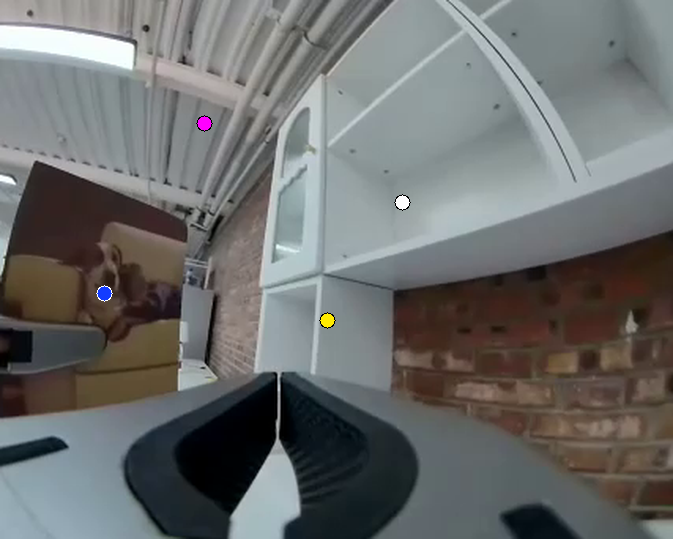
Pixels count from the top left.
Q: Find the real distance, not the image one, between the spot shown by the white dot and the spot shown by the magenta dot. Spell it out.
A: Two hundred twelve centimetres
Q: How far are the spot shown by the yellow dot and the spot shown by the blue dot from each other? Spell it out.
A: Thirty-seven centimetres
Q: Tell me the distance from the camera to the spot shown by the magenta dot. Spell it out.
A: One hundred seventy-five centimetres
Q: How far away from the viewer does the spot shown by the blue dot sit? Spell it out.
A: Twelve centimetres
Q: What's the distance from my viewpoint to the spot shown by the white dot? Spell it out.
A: Sixty-five centimetres
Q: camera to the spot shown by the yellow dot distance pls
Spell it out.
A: Forty-five centimetres
